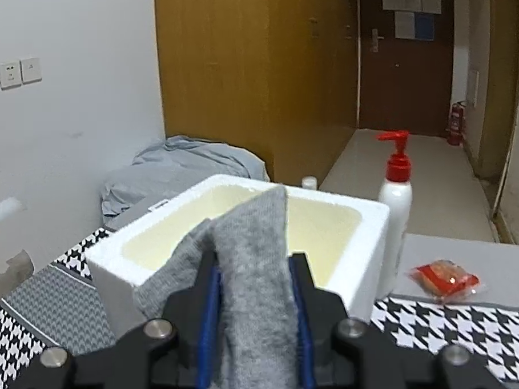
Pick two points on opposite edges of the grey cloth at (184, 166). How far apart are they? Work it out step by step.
Physical size ≈ 64.2 cm
Opposite edges: (103, 186), (249, 151)
Apparent size = √((249 - 103)² + (186 - 151)²) = 150 px
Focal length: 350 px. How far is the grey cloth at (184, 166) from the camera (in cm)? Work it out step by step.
Distance from the camera = focal length · physical size / apparent size = 350 · 64.2 / 150 = 149.8 cm
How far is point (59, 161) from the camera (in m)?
1.179
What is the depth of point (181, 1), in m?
1.457
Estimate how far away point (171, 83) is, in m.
1.645
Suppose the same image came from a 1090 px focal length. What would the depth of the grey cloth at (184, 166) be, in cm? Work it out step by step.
Distance from the camera = focal length · physical size / apparent size = 1090 · 64.2 / 150 = 466.5 cm
